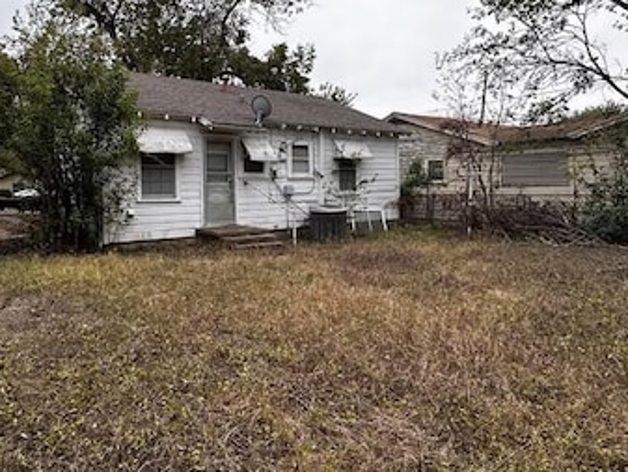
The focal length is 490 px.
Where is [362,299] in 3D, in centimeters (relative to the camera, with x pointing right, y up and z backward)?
(54, -71, -577)

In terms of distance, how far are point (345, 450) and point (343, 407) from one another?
502 mm

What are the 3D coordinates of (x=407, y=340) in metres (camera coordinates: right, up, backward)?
(0.81, -0.90, -4.44)

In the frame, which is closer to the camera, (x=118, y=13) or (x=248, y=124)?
(x=248, y=124)

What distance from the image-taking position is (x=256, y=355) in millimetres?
4078

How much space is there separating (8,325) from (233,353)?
240 centimetres

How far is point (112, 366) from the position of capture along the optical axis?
3749mm

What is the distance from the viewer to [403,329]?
4723mm

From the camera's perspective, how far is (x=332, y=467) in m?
2.61

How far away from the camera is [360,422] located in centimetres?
308

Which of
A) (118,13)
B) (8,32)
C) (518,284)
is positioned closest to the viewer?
(518,284)

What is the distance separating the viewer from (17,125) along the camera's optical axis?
7782mm

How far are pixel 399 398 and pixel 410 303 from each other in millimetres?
2332

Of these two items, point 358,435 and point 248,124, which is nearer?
point 358,435

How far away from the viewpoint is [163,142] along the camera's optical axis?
942 cm

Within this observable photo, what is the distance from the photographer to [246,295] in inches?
233

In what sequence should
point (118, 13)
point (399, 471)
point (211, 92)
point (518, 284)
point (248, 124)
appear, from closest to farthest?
point (399, 471)
point (518, 284)
point (248, 124)
point (211, 92)
point (118, 13)

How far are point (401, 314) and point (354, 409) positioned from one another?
2075 mm

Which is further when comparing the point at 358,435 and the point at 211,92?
the point at 211,92

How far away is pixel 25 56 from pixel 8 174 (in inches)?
83.0

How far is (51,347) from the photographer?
410 cm

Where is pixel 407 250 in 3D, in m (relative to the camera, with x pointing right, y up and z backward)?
(1.76, -0.24, -9.54)

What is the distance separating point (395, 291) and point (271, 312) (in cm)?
178
